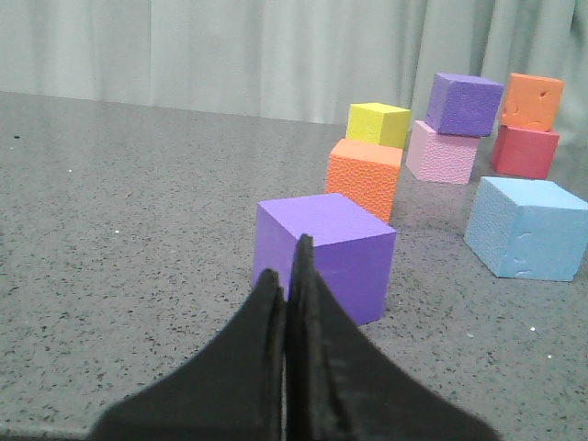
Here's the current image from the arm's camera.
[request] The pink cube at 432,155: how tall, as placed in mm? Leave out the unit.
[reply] 54
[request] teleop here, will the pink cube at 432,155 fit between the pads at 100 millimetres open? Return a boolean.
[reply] True
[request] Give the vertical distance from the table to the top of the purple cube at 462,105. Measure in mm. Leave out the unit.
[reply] 117
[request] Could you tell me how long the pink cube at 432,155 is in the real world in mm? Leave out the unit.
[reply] 79
